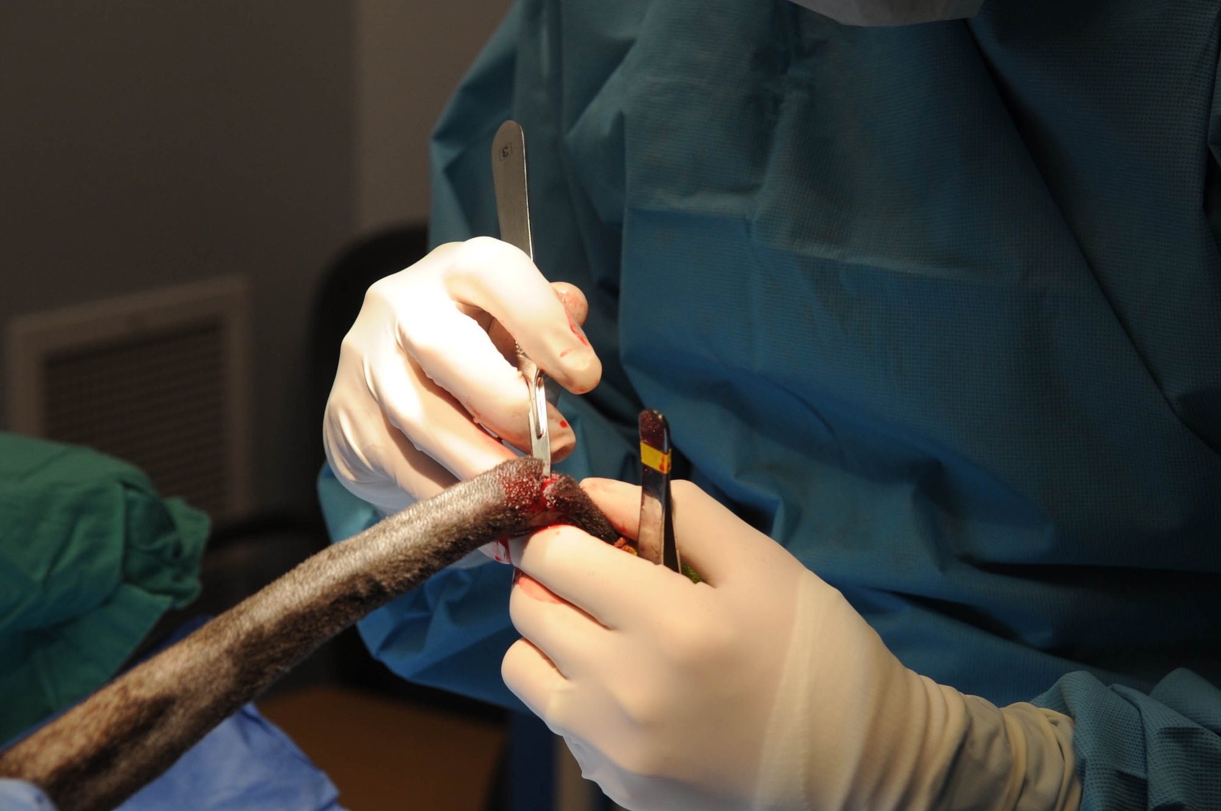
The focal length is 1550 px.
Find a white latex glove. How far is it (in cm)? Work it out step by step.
Position in the image: (449, 371)
Edges: (339, 479), (544, 281)
Apparent size = √((544 - 339)² + (479 - 281)²) = 285 px
True size ≈ 11.0 cm
Depth = focal length · true size / apparent size = 1550 · 11.0 / 285 = 59.8 cm
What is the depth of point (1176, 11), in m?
0.547
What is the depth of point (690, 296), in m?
0.645
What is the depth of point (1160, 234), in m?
0.559
